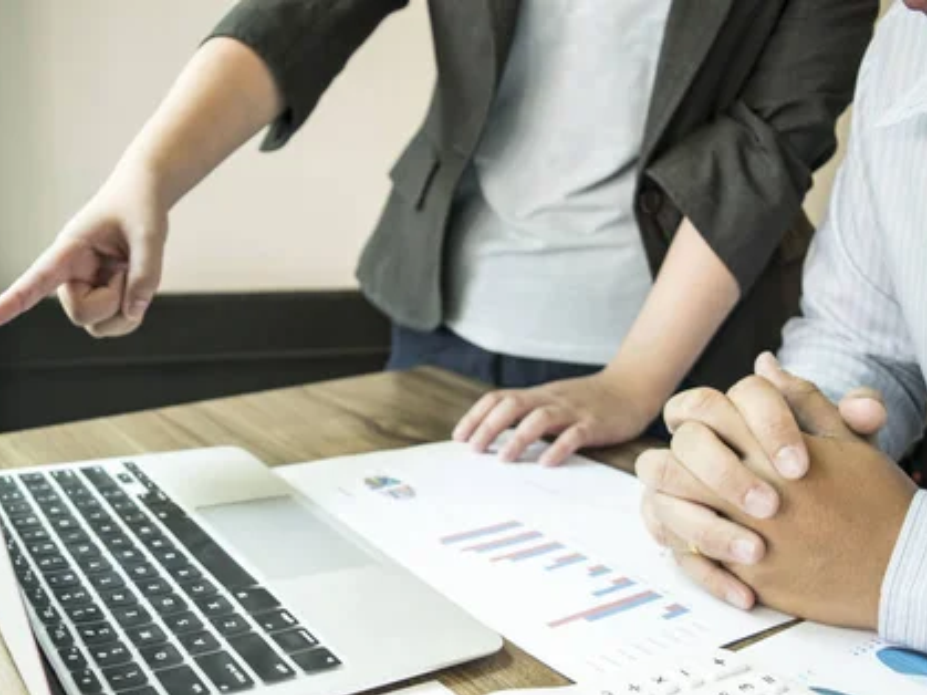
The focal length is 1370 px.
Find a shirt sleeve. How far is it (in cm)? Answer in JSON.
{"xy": [859, 302], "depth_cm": 91.7}
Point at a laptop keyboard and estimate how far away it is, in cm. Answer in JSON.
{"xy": [144, 596], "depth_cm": 66.5}
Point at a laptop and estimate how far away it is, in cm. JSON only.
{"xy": [151, 563], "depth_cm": 70.3}
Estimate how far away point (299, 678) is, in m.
0.60
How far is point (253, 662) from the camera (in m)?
0.61
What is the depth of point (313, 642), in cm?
63.1
